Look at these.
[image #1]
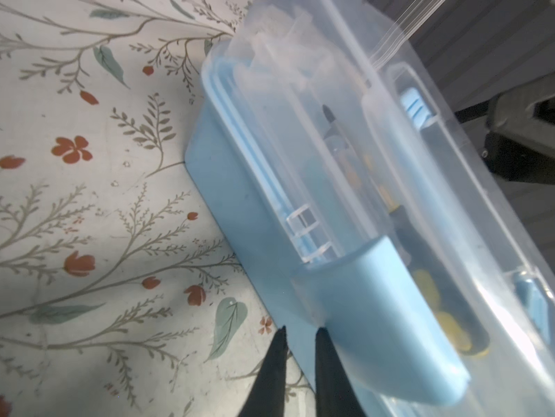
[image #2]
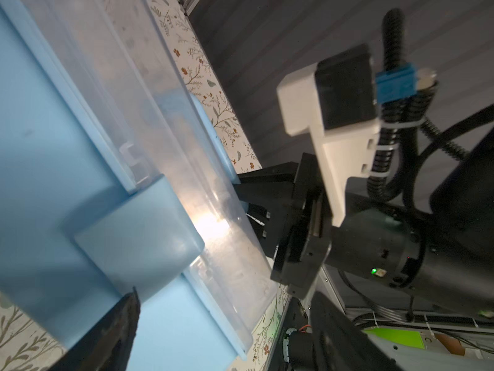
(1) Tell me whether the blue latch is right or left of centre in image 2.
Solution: left
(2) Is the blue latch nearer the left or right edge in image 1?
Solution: right
